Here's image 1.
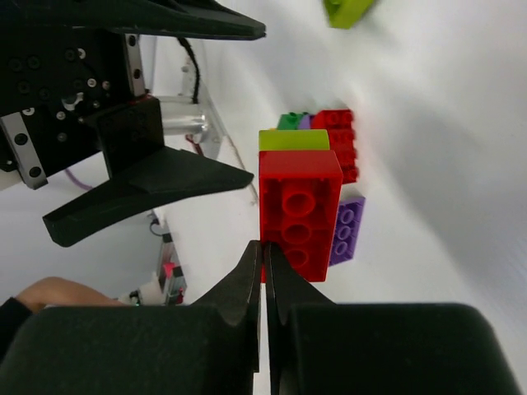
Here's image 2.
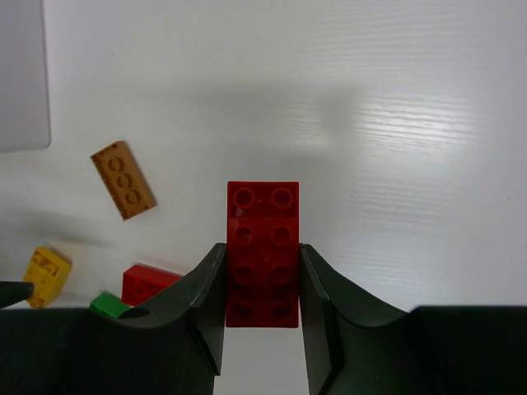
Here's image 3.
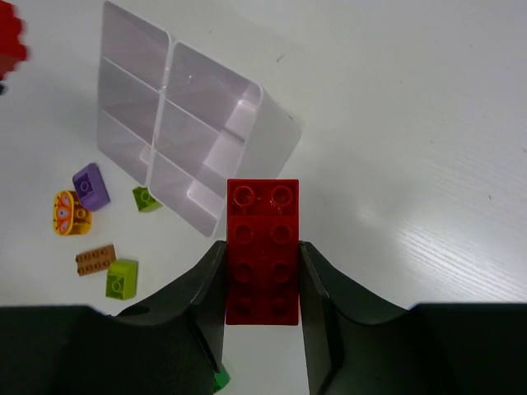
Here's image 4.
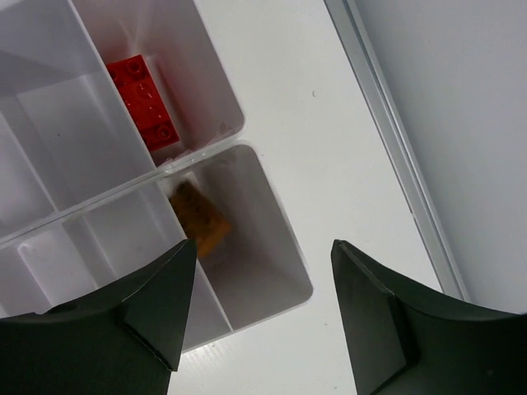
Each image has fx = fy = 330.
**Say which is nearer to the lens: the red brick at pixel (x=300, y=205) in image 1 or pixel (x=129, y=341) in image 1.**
Pixel (x=129, y=341) in image 1, it seems.

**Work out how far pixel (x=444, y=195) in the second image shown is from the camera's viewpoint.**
Somewhere near 241 mm.

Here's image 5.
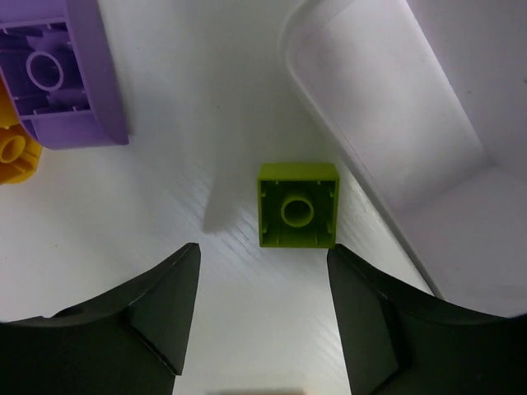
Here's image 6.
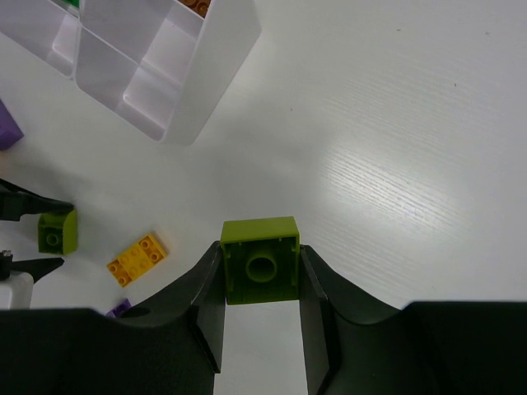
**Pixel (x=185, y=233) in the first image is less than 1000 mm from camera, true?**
Yes.

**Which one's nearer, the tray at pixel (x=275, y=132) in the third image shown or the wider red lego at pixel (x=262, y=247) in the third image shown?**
It looks like the wider red lego is nearer.

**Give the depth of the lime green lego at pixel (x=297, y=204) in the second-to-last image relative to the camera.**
136 mm.

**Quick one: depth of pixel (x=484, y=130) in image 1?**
I'd estimate 188 mm.

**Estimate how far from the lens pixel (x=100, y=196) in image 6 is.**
Roughly 360 mm.

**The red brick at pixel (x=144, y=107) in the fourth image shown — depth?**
About 222 mm from the camera.

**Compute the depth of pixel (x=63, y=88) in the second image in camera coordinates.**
That's 282 mm.

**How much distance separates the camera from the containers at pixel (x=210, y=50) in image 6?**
Around 237 mm.

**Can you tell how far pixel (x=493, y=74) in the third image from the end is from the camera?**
Roughly 300 mm.

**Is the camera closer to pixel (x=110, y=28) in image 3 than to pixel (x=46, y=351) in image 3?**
No.

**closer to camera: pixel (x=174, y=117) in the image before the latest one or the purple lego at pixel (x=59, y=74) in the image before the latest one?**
The purple lego at pixel (x=59, y=74) in the image before the latest one is closer.

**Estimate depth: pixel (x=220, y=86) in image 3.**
Approximately 346 mm.

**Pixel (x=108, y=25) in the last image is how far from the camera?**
Approximately 262 mm.

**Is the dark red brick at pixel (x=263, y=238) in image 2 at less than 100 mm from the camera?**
No.

